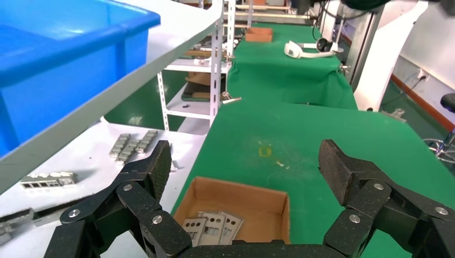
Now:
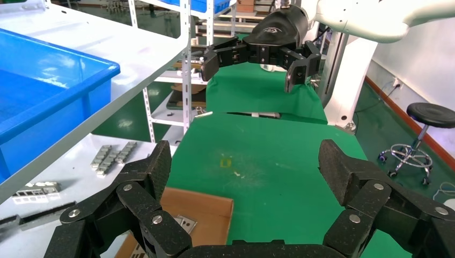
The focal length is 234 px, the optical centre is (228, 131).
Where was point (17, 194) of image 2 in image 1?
[31, 185]
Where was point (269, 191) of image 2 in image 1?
[322, 184]
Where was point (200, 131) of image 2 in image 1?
[231, 118]
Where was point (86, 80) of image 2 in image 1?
[121, 23]
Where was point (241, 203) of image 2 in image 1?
[291, 197]
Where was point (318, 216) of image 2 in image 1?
hidden
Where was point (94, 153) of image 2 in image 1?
[112, 142]
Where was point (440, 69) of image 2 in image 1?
out of view
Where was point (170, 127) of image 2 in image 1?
[184, 119]
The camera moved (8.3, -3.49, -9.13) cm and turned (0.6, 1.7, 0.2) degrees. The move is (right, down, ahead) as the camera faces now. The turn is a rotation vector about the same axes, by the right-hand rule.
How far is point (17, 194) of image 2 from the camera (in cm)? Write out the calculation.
Same point in image 1: (31, 185)
Lens distortion: small
Corrected for the turn = (31, 185) rotated by (-0.6, -1.7, -0.2) degrees = (19, 190)
Disparity in y = 190 − 194 = -4 px, too small to triangulate
Depth ≈ 68.4 cm
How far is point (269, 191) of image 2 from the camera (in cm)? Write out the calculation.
Same point in image 1: (322, 184)
Lens distortion: small
Corrected for the turn = (322, 184) rotated by (-0.6, -1.7, -0.2) degrees = (314, 186)
Disparity in x = 314 − 269 = 45 px
Pixels from centre = 314 − 228 = 86 px
Depth = (focal length × move right − pixels from centre × move ahead) / disparity = (234 × 8.3 − 86 × (-9.13)) / 45 = (1942.2 − (-785.18)) / 45 = 2727.38 / 45 = 60.6 cm
